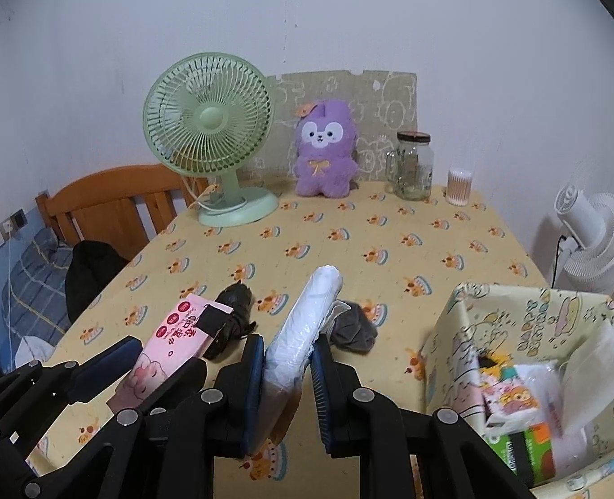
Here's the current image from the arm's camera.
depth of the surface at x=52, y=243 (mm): 835
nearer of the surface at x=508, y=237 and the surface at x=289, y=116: surface at x=508, y=237
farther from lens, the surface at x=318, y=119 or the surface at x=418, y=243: surface at x=318, y=119
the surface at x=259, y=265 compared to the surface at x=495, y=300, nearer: surface at x=495, y=300
